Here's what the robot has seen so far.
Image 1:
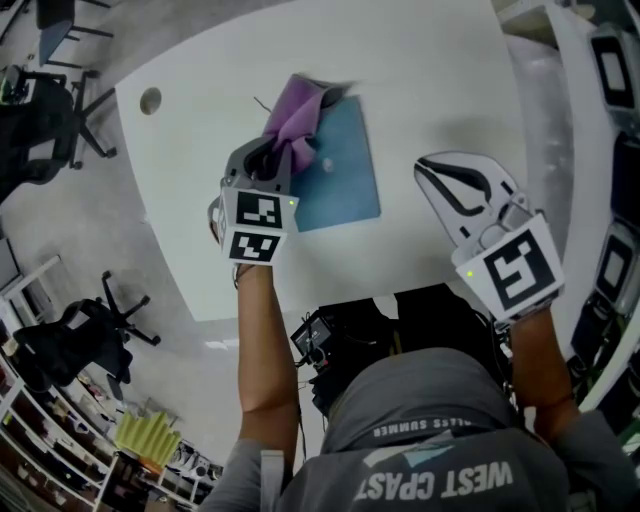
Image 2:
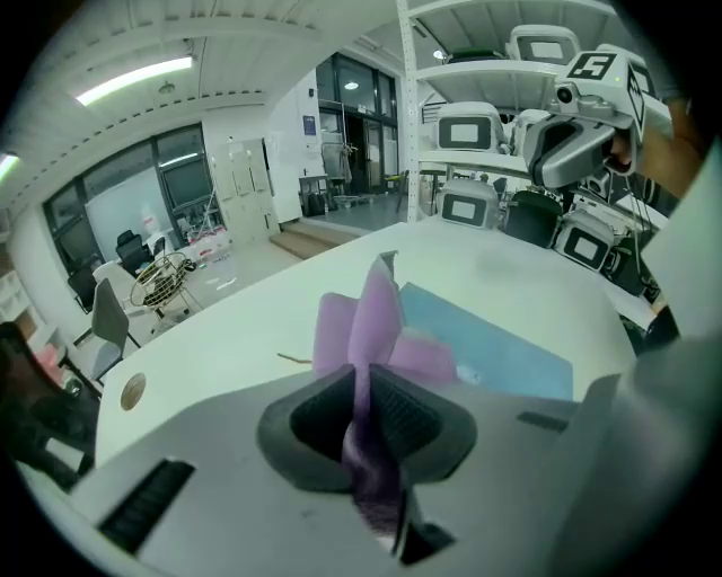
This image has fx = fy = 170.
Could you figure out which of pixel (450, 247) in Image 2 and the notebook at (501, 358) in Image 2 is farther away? Pixel (450, 247) in Image 2.
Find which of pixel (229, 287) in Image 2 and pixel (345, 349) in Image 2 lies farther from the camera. Pixel (229, 287) in Image 2.
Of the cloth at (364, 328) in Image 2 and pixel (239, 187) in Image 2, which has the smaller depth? The cloth at (364, 328) in Image 2.
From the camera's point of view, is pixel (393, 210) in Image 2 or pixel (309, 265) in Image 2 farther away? Pixel (393, 210) in Image 2.
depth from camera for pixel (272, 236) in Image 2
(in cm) 291.9 cm.
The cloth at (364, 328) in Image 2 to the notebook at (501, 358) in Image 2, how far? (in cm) 12.9 cm.
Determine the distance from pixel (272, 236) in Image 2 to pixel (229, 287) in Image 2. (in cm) 152.2 cm.
